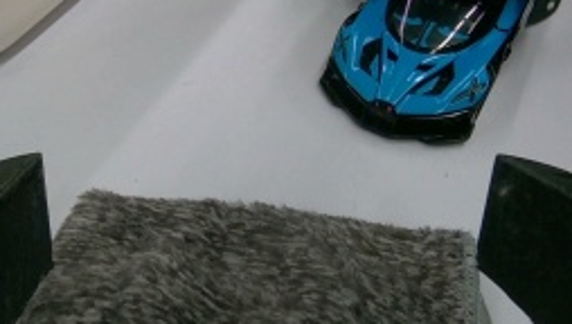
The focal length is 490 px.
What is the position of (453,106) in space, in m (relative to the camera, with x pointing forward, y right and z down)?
(0.202, 0.065, -0.022)

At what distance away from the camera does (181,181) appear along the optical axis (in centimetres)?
19.8

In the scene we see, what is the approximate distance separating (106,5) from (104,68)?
54mm

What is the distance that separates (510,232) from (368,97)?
11.8 cm

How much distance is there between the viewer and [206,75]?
0.234m

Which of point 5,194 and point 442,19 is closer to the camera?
point 5,194

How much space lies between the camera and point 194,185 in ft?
0.644

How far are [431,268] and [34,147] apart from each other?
0.167m

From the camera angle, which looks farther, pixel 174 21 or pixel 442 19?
pixel 174 21

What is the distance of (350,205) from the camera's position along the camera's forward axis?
0.194m

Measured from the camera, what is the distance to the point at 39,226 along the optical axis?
8.8 centimetres

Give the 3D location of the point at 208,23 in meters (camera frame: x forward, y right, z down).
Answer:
(0.259, -0.042, -0.075)

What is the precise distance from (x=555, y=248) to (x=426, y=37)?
14.3 centimetres

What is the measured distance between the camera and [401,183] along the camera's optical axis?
0.201m

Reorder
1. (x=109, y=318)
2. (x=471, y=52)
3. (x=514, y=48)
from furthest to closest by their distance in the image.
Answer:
(x=514, y=48), (x=471, y=52), (x=109, y=318)

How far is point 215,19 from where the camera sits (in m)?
0.260

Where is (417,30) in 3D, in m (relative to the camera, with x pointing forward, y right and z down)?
(0.215, 0.055, -0.056)

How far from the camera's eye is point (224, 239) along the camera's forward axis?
6.07 inches

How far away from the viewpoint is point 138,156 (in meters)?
0.204

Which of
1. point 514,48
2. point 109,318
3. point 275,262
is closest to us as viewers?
point 109,318

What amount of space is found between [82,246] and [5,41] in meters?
0.146

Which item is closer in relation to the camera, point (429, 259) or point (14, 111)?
point (429, 259)
